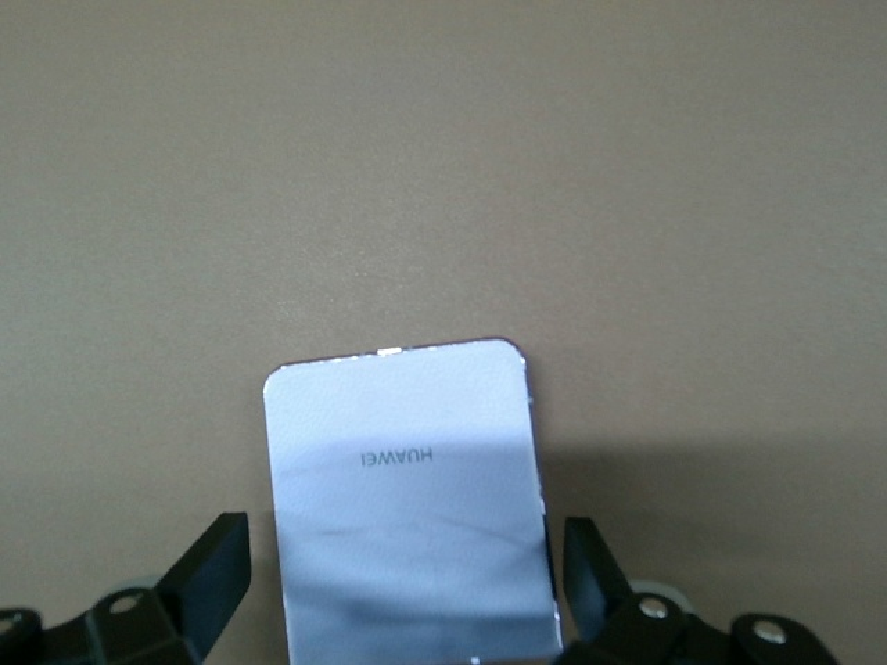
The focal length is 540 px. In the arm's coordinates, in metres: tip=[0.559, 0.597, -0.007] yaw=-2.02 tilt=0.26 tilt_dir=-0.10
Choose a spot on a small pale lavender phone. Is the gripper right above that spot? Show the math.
Small pale lavender phone: pixel (405, 499)
Spot straight below the gripper: (411, 529)
Gap right in the image ≈ 0.001 m
Gap up in the image ≈ 0.013 m
Image right, in the arm's axes = (cos(yaw), sin(yaw)) = (cos(-2.02), sin(-2.02)) = (-0.434, -0.901)
Image up, in the arm's axes = (-sin(yaw), cos(yaw)) = (0.901, -0.434)
Move = gap right × image right + gap up × image up = 0.001 × (-0.434, -0.901) + 0.013 × (0.901, -0.434) = (0.011, -0.007) m
New position = tip + move = (0.559, 0.597) + (0.011, -0.007) = (0.570, 0.590) m
Distance to move = √(0.011² + (-0.007)²) = 0.013 m
Lined up (within 0.02 m)? 0.013 < 0.02, so yes
